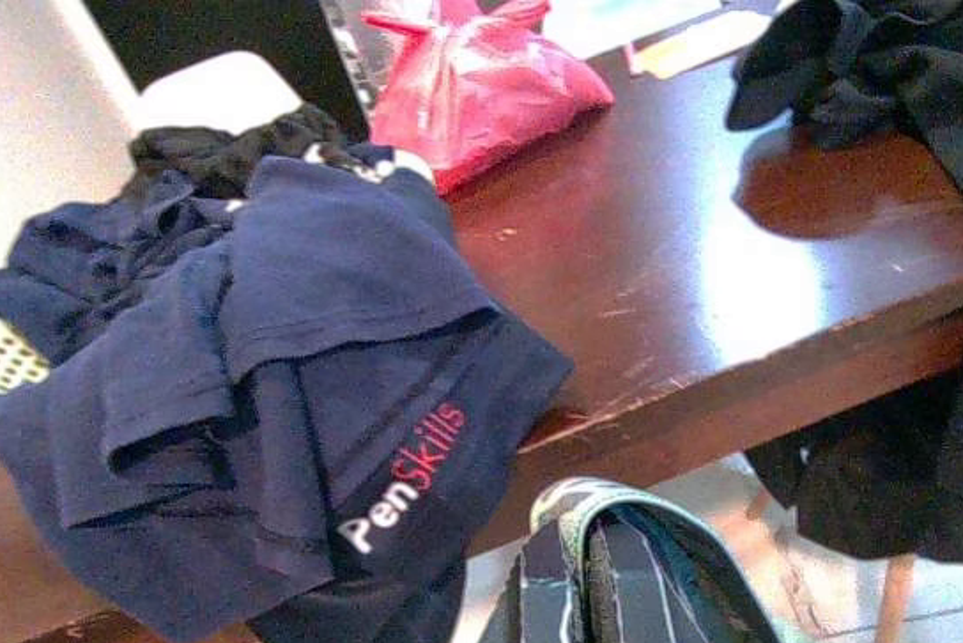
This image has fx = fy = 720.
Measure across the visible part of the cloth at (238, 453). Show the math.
Real span ~ 23.8 cm
Edge pixels: (171, 640), (341, 171)
Span in pixels = sqrt((341 - 171)**2 + (640 - 171)**2) = 499 px
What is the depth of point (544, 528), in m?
0.096
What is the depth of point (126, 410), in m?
0.271
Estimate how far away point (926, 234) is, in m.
0.389
